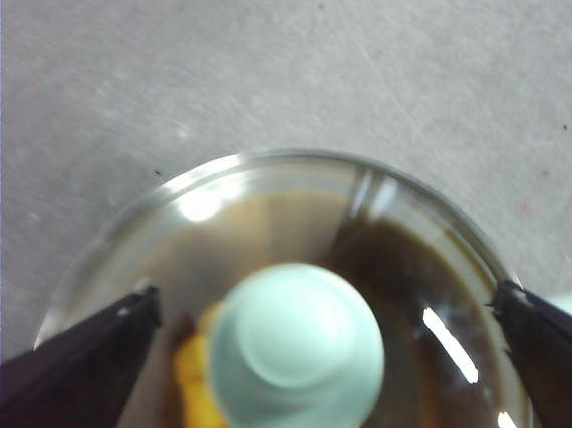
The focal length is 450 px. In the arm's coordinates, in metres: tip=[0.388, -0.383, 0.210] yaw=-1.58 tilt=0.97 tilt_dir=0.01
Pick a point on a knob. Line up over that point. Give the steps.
Knob: pixel (298, 349)
Going straight down, the gripper lands at: (332, 297)
Offset right in the image ≈ -0.008 m
Offset up in the image ≈ -0.016 m
Image right, in the arm's axes = (cos(yaw), sin(yaw)) = (cos(-1.58), sin(-1.58)) = (-0.009, -1.000)
Image up, in the arm's axes = (-sin(yaw), cos(yaw)) = (1.000, -0.009)
Move = offset right × image right + offset up × image up = -0.008 × (-0.009, -1.000) + (-0.016) × (1.000, -0.009) = (-0.016, 0.008) m
Goal = tip + move = (0.388, -0.383) + (-0.016, 0.008) = (0.372, -0.375) m
Distance to move = √((-0.016)² + 0.008²) = 0.018 m
Lined up already (within 0.02 m)? 0.018 < 0.02, so yes
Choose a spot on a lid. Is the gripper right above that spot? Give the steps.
Lid: pixel (401, 249)
Going straight down, the gripper lands at: (332, 297)
Offset right in the image ≈ 0.025 m
Offset up in the image ≈ 0.029 m
Image right, in the arm's axes = (cos(yaw), sin(yaw)) = (cos(-1.58), sin(-1.58)) = (-0.009, -1.000)
Image up, in the arm's axes = (-sin(yaw), cos(yaw)) = (1.000, -0.009)
Move = offset right × image right + offset up × image up = 0.025 × (-0.009, -1.000) + 0.029 × (1.000, -0.009) = (0.029, -0.025) m
Goal = tip + move = (0.388, -0.383) + (0.029, -0.025) = (0.417, -0.408) m
Distance to move = √(0.029² + (-0.025)²) = 0.038 m
Lined up (within 0.02 m)? 0.038 ≥ 0.02, so no
